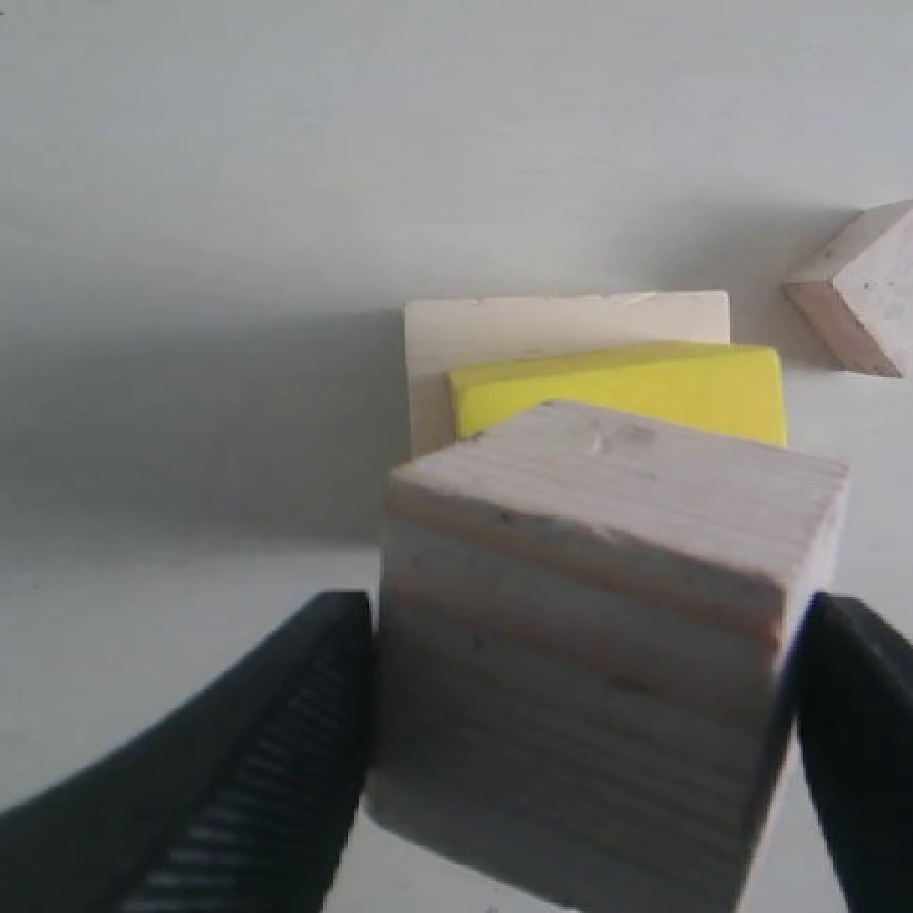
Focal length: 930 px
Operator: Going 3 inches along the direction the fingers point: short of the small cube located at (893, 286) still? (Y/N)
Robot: Y
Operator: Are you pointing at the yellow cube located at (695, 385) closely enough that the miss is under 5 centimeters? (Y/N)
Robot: Y
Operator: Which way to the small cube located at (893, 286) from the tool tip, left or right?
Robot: right
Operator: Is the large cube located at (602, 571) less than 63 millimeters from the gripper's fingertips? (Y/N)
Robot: Y
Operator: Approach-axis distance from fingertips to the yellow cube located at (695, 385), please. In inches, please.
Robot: 2.4 inches
